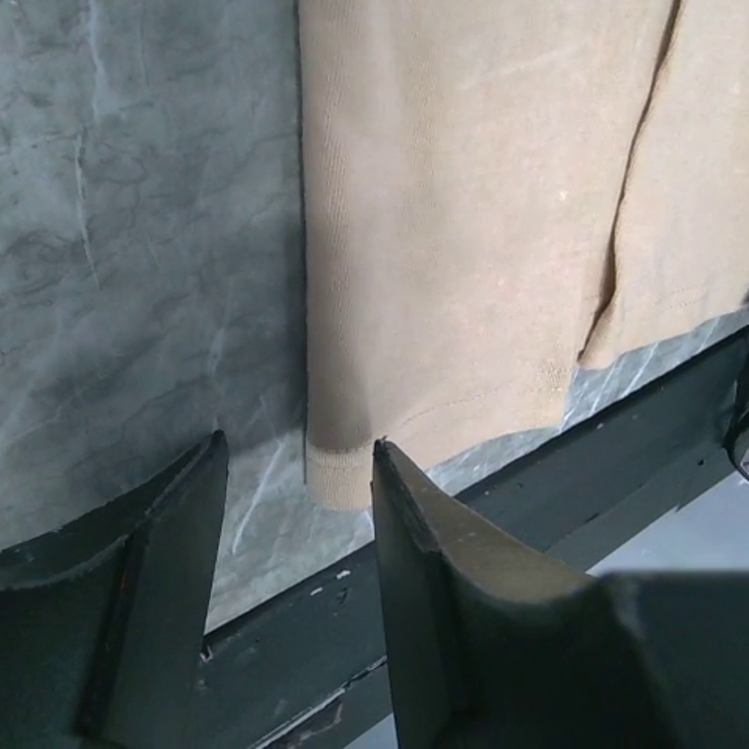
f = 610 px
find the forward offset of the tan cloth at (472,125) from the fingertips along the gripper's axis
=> Roughly 5.8 centimetres.
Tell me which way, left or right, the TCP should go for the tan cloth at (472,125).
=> Right.
